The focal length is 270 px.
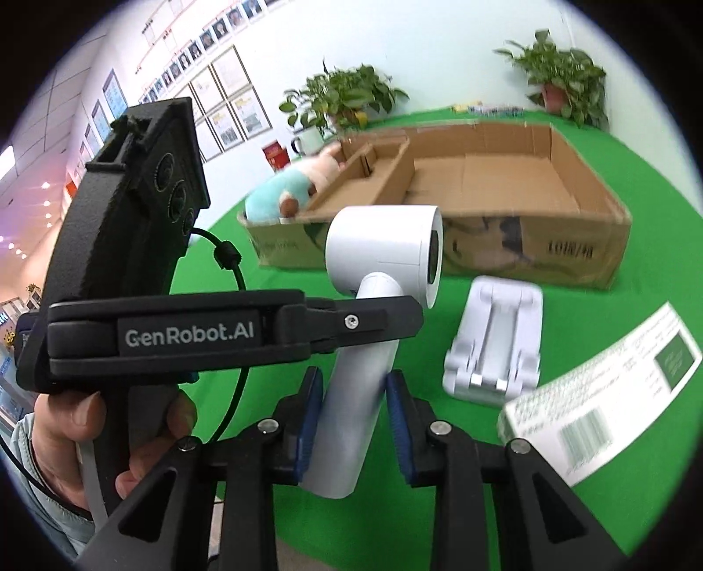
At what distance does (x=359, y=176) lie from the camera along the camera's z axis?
36.0cm

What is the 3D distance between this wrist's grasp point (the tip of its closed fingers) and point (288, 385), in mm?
101

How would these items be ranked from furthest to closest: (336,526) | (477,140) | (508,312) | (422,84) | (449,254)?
(422,84)
(477,140)
(449,254)
(508,312)
(336,526)

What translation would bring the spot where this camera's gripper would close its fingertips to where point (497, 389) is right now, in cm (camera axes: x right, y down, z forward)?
(8.4, 1.6, 0.6)

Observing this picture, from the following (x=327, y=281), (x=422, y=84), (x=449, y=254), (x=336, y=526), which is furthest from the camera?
(x=422, y=84)

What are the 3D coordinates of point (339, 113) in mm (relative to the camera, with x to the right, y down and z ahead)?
(-47, -706, 836)

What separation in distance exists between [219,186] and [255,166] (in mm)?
427

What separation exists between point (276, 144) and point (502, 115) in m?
0.730

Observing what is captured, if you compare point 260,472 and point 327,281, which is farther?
point 327,281

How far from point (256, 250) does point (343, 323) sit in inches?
10.24

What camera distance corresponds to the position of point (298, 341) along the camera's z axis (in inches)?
2.91

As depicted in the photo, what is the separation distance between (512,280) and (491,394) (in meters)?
0.108

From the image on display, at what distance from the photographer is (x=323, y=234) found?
0.810ft

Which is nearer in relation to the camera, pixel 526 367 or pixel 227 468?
pixel 227 468

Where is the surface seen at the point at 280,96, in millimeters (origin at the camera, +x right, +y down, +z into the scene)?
(-371, -1050, 1047)

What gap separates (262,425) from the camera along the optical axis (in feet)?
0.256

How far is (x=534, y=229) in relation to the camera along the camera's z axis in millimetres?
158

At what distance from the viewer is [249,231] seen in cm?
28.6

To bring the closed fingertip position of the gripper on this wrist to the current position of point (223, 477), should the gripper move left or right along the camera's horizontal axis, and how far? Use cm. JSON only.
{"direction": "left", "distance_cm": 4.1}

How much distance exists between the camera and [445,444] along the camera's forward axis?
2.71 inches

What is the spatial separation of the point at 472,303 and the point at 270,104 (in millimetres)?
1481

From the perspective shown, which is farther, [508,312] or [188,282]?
[188,282]

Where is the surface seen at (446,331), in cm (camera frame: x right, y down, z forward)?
(7.1, 2.4, 19.5)

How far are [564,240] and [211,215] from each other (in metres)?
2.339

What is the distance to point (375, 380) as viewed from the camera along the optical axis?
11.1 centimetres

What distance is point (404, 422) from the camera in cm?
8.3

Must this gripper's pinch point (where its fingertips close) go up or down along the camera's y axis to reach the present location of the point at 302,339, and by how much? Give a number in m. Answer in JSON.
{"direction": "up", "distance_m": 0.025}
